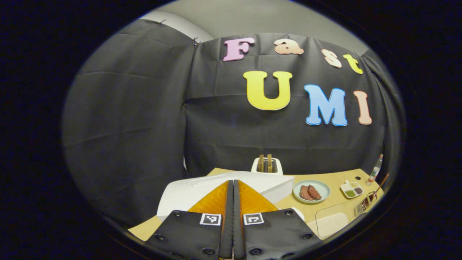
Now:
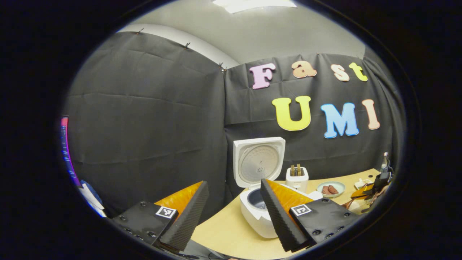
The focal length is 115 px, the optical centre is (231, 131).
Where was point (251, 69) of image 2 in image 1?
[226, 42]
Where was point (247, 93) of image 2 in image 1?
[216, 65]
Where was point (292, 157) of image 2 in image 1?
[263, 144]
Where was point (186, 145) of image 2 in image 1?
[133, 123]
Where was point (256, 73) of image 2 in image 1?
[231, 45]
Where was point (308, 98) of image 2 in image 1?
[289, 74]
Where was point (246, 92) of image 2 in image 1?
[215, 64]
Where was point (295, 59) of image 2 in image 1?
[280, 37]
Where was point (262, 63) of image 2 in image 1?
[241, 37]
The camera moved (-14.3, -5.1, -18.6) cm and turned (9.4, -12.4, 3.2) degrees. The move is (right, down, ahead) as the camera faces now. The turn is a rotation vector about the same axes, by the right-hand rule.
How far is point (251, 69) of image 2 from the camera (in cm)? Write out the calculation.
Match in image 1: (226, 42)
Lens distortion: too large to triangulate
Depth ≈ 118.2 cm
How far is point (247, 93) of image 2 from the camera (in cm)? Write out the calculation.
Match in image 1: (216, 65)
Lens distortion: too large to triangulate
Depth ≈ 118.0 cm
